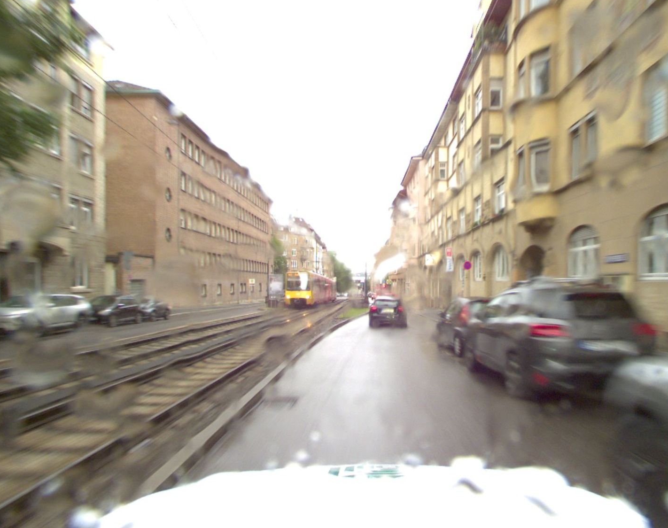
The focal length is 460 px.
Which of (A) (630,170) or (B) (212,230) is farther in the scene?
(B) (212,230)

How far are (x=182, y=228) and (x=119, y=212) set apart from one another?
237 inches

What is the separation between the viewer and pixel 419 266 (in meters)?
54.1

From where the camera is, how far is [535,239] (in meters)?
17.6

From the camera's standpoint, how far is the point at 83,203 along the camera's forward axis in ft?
91.4

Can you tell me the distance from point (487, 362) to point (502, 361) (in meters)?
1.08

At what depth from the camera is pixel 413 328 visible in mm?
19767

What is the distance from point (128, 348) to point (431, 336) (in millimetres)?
9786

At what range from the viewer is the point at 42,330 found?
1678 cm

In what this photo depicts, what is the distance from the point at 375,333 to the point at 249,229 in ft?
166

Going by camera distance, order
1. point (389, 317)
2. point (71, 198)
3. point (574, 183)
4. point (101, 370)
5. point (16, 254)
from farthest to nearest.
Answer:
point (71, 198)
point (16, 254)
point (389, 317)
point (574, 183)
point (101, 370)

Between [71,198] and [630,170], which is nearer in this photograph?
[630,170]

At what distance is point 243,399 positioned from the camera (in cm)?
653

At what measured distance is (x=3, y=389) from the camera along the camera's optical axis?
321 inches

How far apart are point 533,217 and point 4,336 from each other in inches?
738

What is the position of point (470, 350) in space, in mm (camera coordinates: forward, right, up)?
(9007, 2806, -1736)

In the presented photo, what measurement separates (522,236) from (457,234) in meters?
13.5

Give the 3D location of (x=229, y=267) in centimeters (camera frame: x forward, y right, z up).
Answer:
(5612, -1253, -52)

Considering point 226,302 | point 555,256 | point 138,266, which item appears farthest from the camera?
point 226,302

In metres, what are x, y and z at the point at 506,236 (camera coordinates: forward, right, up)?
(21.00, 8.14, 1.22)

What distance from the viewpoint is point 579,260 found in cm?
1413

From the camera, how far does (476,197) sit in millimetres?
27660
